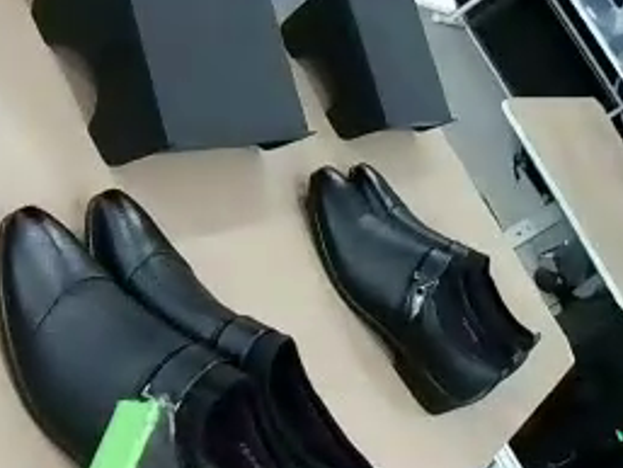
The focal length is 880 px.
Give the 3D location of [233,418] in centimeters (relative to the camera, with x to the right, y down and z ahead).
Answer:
(-4.5, 10.4, 49.2)

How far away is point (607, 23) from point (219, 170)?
377.1cm

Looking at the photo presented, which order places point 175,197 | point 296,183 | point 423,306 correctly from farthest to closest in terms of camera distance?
1. point 296,183
2. point 423,306
3. point 175,197

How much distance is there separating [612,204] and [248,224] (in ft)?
5.72

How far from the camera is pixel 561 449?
2.12 metres

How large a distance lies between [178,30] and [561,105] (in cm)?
196.6

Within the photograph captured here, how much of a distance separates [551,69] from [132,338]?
4.33 meters

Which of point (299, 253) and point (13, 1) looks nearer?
point (13, 1)

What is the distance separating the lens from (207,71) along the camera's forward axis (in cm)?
70.3

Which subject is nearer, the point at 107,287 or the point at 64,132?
the point at 107,287

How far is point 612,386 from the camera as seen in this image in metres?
1.99

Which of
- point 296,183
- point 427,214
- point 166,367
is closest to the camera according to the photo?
point 166,367

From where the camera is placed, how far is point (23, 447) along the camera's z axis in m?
0.48

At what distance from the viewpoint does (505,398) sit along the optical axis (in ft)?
3.21

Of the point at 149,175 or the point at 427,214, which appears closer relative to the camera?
the point at 149,175

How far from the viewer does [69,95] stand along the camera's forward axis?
675 millimetres

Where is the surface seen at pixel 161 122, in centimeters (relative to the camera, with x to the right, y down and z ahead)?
(-11.2, -8.1, 64.2)

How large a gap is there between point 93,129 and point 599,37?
12.671 ft

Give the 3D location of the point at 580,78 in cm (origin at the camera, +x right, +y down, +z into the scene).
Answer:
(140.9, -81.3, 442.2)

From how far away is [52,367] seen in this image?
1.615 ft

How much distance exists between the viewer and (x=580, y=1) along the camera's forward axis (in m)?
4.17

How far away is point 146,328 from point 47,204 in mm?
145

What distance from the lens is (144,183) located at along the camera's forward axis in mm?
694
